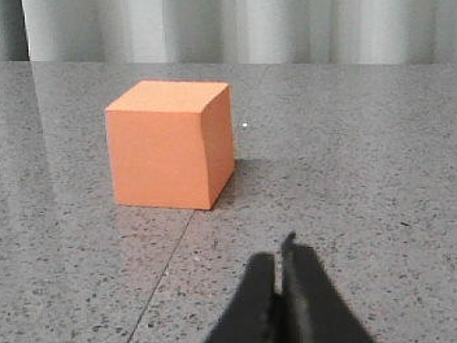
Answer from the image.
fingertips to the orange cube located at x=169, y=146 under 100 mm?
nope

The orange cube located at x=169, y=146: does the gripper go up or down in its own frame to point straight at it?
down

